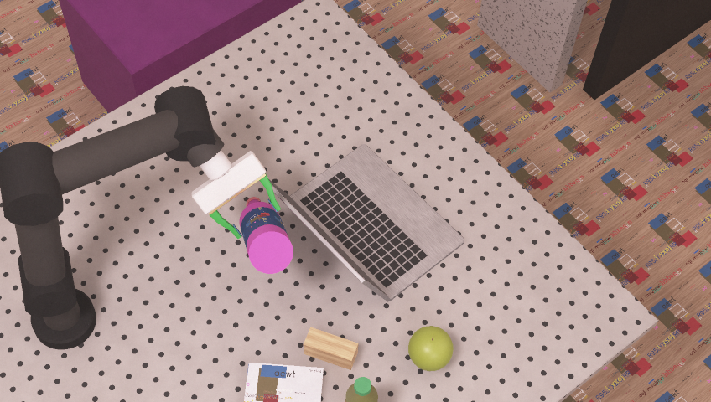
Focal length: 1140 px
Relative to the camera, the bottle at column 265, row 237 sits at a depth of 193 centimetres.
Relative to the camera, the block at column 330, row 348 sits at a depth of 212 centimetres.
Relative to the camera, the laptop at column 373, row 222 sits at a depth of 231 centimetres.
Relative to the camera, the surface at column 464, row 42 sits at a depth of 366 centimetres.
Relative to the camera, the surface at column 213, row 114 sits at a depth of 245 centimetres.
Relative to the camera, the surface at column 168, row 131 sits at a depth of 193 centimetres.
Compared with the surface at column 173, row 170, the surface at column 512, row 167 is farther from the lens by 104 centimetres.
From where the picture was taken, the surface at column 252, row 182 is about 204 centimetres away.
